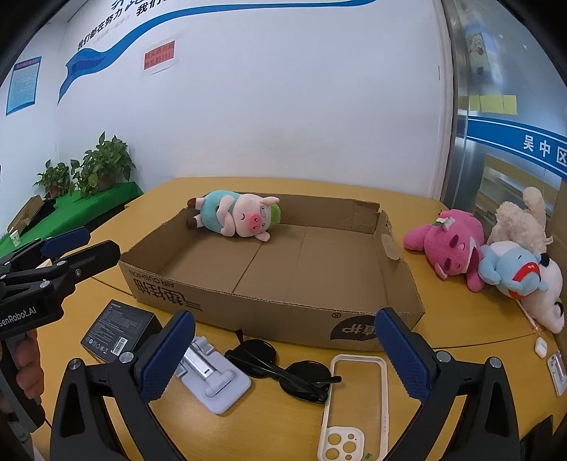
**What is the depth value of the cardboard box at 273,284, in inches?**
14.2 in

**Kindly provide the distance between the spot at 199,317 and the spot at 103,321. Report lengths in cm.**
15.3 cm

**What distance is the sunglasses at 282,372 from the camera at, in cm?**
20.5 cm

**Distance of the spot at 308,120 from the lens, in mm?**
791 mm

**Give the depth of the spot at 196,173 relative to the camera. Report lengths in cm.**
101.1 cm

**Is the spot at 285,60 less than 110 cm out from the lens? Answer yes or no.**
yes

